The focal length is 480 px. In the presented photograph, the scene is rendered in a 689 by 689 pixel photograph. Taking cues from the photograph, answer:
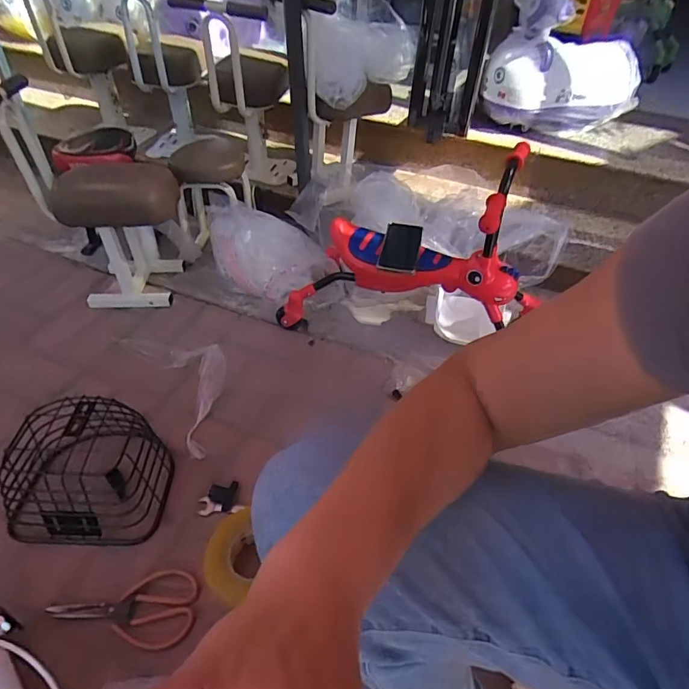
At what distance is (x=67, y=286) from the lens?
3.970 feet

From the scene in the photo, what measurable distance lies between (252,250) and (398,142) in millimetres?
595

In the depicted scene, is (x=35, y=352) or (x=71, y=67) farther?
(x=71, y=67)

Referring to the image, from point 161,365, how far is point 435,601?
0.84 metres

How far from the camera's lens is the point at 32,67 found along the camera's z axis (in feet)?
4.76

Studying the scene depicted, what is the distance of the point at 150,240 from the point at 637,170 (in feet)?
4.19

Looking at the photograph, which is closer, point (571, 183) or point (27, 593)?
point (27, 593)

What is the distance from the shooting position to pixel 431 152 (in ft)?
4.31

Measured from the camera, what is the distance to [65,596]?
2.312 ft

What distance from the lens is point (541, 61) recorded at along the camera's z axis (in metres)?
1.19

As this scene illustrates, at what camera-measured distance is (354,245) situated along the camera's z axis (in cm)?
98.0

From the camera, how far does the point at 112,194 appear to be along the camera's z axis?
92.7 cm

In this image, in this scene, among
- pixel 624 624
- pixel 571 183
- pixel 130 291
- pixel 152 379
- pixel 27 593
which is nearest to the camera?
pixel 624 624

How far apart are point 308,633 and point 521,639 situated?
0.737 feet

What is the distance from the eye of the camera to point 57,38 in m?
1.29

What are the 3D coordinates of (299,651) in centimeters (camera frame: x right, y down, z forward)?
(-1.8, 12.0, 19.0)

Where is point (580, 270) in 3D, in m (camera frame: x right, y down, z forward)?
(0.576, -0.182, 1.149)

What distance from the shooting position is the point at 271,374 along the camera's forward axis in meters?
1.05

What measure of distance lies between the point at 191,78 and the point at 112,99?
0.31 metres

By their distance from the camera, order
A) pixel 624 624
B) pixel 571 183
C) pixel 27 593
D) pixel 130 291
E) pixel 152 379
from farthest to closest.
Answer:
pixel 571 183, pixel 130 291, pixel 152 379, pixel 27 593, pixel 624 624

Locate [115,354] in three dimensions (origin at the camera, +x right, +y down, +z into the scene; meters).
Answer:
(-0.495, 0.021, 1.043)

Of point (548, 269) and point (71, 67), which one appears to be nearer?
point (548, 269)

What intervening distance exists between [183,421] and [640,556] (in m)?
0.85
